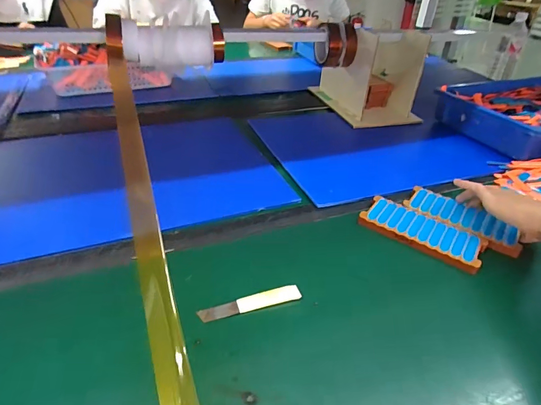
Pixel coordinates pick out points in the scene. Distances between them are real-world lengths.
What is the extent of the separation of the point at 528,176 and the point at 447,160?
0.689 feet

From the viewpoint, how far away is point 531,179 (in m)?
0.734

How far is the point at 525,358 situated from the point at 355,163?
0.647 metres

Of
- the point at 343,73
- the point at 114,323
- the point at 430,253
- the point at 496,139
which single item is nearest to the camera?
the point at 114,323

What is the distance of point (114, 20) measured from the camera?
2.412ft

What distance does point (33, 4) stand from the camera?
153.8 centimetres

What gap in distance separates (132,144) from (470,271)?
1.601ft

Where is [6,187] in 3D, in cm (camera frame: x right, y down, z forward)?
(-53.1, -3.0, 74.2)

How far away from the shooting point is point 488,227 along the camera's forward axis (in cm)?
57.1

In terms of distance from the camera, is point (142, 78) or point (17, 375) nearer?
point (17, 375)

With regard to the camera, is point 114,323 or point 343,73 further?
point 343,73

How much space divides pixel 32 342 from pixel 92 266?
0.345ft

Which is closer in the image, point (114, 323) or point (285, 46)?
point (114, 323)

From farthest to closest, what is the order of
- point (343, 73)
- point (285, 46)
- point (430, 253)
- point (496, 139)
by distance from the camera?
point (285, 46)
point (343, 73)
point (496, 139)
point (430, 253)

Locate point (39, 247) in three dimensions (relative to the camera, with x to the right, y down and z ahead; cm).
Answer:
(-37.5, 7.3, 59.9)

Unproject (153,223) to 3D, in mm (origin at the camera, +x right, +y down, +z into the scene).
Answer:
(-122, 22, 384)

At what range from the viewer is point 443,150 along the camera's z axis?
92.6 centimetres

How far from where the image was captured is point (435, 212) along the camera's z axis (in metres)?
0.602

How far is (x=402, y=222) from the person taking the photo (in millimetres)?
569

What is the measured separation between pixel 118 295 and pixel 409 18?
1.809 m

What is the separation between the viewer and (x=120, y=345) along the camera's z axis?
41.4 cm

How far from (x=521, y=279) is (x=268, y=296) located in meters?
0.367

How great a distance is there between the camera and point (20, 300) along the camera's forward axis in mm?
444
